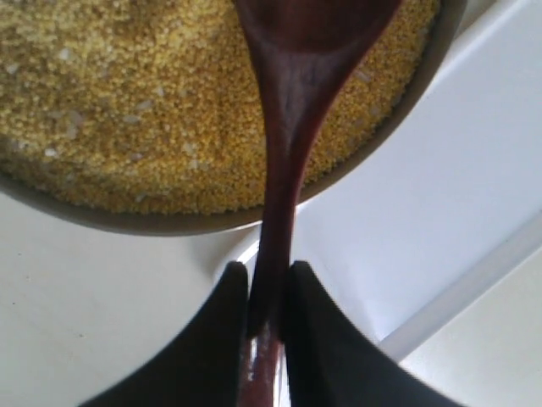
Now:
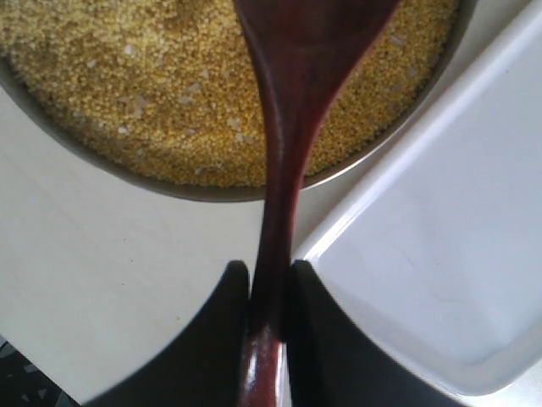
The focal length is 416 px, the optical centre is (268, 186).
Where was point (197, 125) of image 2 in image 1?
[146, 148]
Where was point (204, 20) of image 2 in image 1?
[164, 30]
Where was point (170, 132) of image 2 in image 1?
[112, 156]
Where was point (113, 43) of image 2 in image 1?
[44, 44]
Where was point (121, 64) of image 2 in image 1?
[52, 71]
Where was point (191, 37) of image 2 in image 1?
[146, 48]
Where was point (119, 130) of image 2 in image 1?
[47, 152]
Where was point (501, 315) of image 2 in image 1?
[392, 308]
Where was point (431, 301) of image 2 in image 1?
[337, 300]
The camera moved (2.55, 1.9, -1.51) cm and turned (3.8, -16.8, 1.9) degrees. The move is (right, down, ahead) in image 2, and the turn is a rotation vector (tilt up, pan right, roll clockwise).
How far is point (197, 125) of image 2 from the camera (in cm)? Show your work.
Match in image 1: (146, 148)
Lens distortion: small
Without the rotation = (146, 148) rotated by (-3.8, 16.8, -1.9) degrees = (271, 179)
Parallax in x = 271 - 197 = 74 px
Pixels from centre = 271 - 268 = 3 px
Depth = (focal length × move right - pixels from centre × move ahead) / parallax = (416 × 2.55 - 3 × (-1.51)) / 74 = (1060.8 - (-4.53)) / 74 = 1065.33 / 74 = 14.4 cm
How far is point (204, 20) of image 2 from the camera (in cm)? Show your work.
Match in image 1: (164, 30)
Lens distortion: small
Without the rotation = (164, 30) rotated by (-3.8, 16.8, -1.9) degrees = (285, 66)
Parallax in x = 285 - 204 = 81 px
Pixels from centre = 285 - 268 = 17 px
Depth = (focal length × move right - pixels from centre × move ahead) / parallax = (416 × 2.55 - 17 × (-1.51)) / 81 = (1060.8 - (-25.67)) / 81 = 1086.47 / 81 = 13.4 cm
